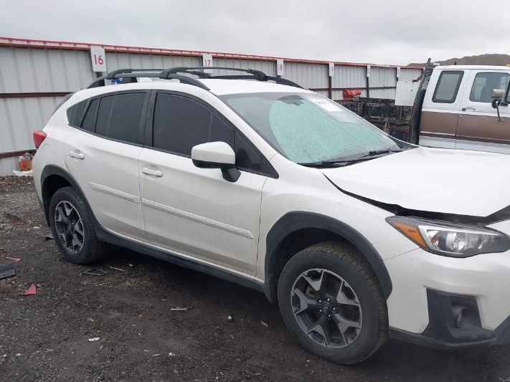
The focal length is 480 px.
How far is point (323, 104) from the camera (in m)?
4.105
